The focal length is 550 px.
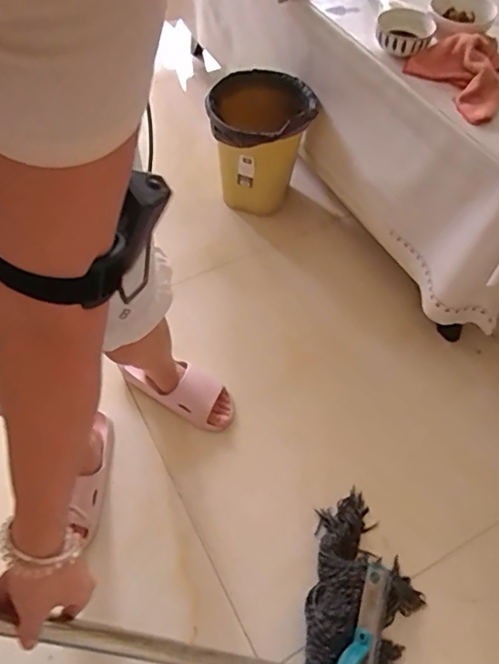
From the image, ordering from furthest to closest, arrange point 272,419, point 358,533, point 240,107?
1. point 240,107
2. point 272,419
3. point 358,533

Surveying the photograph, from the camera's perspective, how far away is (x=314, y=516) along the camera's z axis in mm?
1034

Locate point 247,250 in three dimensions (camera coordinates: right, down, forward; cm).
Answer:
(-0.6, -21.0, 140.2)

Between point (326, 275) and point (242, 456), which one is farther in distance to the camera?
point (326, 275)

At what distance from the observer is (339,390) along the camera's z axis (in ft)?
3.963

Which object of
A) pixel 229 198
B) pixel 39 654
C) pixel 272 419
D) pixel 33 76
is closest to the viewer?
pixel 33 76

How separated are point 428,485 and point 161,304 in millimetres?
674

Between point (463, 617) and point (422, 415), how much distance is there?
1.229 feet

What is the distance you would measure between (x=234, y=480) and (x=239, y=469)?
0.90 inches

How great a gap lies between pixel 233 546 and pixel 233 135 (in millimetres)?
861

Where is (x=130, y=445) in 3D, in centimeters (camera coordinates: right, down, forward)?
(-23.5, 22.4, 108.3)

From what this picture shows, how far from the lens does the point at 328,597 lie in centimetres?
91.4

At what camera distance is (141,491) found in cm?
103.8

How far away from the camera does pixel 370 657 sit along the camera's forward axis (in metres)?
0.859

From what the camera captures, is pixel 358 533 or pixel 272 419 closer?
pixel 358 533

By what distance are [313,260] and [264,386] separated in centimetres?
39.5

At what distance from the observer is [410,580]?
3.221ft

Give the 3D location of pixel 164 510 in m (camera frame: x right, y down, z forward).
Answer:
(-0.159, 0.333, 1.029)

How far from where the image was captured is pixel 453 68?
1.032 metres

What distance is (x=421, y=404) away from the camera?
1.173 m

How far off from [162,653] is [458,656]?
1.894 feet

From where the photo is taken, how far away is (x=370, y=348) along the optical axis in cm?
126.4

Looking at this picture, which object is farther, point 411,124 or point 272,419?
point 272,419
